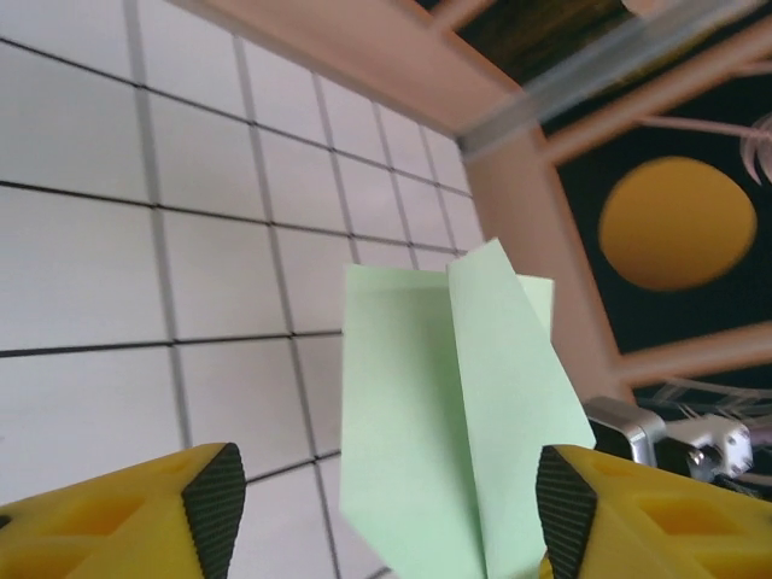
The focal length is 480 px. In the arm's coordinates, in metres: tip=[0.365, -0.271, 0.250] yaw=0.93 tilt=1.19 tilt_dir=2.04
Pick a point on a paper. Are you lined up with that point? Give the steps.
Paper: at (449, 425)
Spot straight below the gripper: (26, 522)
Error right in the image ≈ 0.082 m
Error up in the image ≈ 0.031 m
Image right, in the arm's axes = (cos(yaw), sin(yaw)) = (cos(0.93), sin(0.93)) = (0.598, 0.802)
Image up, in the arm's axes = (-sin(yaw), cos(yaw)) = (-0.802, 0.598)
Move = error right × image right + error up × image up = 0.082 × (0.598, 0.802) + 0.031 × (-0.802, 0.598) = (0.024, 0.084) m
Goal = tip + move = (0.365, -0.271) + (0.024, 0.084) = (0.389, -0.187) m
Length of the move = √(0.024² + 0.084²) = 0.087 m
Lined up (within 0.02 m)? 0.087 ≥ 0.02, so no
